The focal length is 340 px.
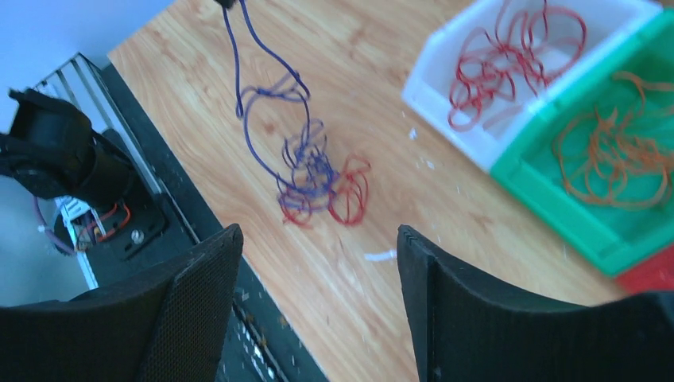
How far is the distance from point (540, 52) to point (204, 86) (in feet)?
1.387

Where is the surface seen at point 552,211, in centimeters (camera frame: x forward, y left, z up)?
(27.7, -17.9, -1.8)

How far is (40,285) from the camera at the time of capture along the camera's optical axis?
416 millimetres

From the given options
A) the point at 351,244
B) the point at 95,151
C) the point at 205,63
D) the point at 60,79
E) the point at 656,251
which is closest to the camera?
the point at 656,251

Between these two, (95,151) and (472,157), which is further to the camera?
(95,151)

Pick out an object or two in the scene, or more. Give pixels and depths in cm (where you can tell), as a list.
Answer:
- purple-blue cable (238, 64)
- green bin (555, 223): 27.7 cm

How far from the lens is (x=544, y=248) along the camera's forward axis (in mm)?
301

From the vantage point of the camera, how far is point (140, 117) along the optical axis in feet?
1.677

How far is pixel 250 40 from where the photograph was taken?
49.4 centimetres

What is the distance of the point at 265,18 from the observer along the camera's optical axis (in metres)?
0.503

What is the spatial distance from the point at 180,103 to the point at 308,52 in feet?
0.638

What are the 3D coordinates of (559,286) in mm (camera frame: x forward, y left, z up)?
(288, -192, -82)

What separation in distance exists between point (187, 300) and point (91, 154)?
0.360 metres

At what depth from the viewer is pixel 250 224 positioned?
380 millimetres

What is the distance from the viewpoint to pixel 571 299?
28.2 centimetres

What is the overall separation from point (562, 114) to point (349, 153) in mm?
202

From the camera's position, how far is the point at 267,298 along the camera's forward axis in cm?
35.9

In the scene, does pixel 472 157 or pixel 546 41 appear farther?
pixel 546 41
